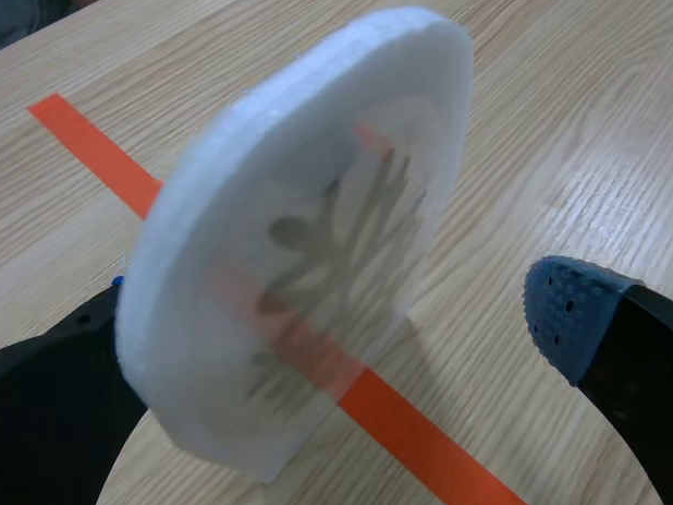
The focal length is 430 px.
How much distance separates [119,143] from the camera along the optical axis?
0.25 m

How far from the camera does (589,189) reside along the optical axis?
0.760 ft

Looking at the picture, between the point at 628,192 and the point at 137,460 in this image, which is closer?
the point at 137,460

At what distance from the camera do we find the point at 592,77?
0.894 feet

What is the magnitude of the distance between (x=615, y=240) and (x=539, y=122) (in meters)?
0.08

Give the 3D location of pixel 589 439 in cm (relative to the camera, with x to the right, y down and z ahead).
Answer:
(10.3, 7.6, 17.2)

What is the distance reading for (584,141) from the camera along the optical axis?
0.25 meters

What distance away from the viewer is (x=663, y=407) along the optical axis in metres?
0.07

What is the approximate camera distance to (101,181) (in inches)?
9.46

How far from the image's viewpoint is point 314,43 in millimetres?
293

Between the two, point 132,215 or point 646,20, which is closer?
point 132,215

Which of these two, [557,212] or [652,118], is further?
[652,118]

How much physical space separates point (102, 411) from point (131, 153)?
0.679 feet

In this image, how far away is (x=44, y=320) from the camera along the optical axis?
202mm

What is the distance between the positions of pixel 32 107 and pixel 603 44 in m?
0.38

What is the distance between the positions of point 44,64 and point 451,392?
12.86 inches

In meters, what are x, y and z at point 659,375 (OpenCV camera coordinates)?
(0.057, 0.022, 0.075)
